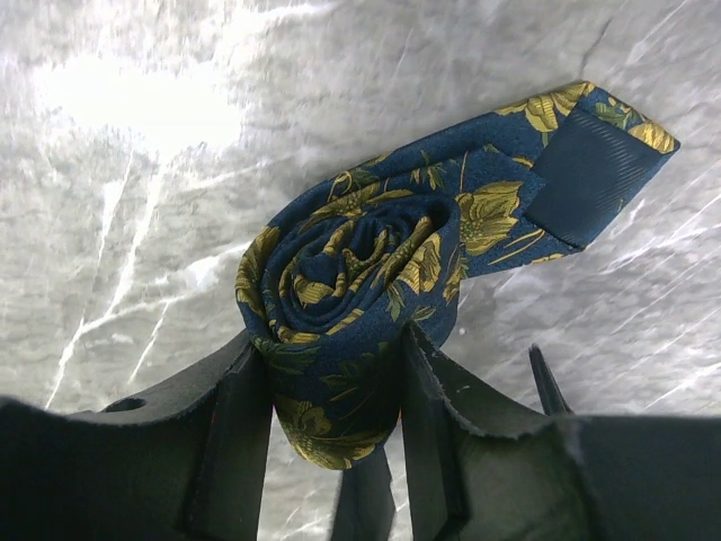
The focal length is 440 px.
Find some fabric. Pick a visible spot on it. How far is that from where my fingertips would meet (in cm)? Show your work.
Where the fingertips would meet: pixel (341, 326), depth ~ 14.9 cm
Fabric: pixel (519, 185), depth ~ 15.7 cm
Forward = object depth - fingertip depth = 15.7 - 14.9 = 0.8 cm
Right of the fingertips ~ 6.3 cm
Down from the fingertips ~ -4.9 cm
Straight-line distance = sqrt(forward**2 + right**2 + down**2) = sqrt(0.8**2 + 6.3**2 + (-4.9)**2) = 8.0 cm
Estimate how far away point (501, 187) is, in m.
0.156
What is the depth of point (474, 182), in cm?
15.4
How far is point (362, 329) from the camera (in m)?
0.117
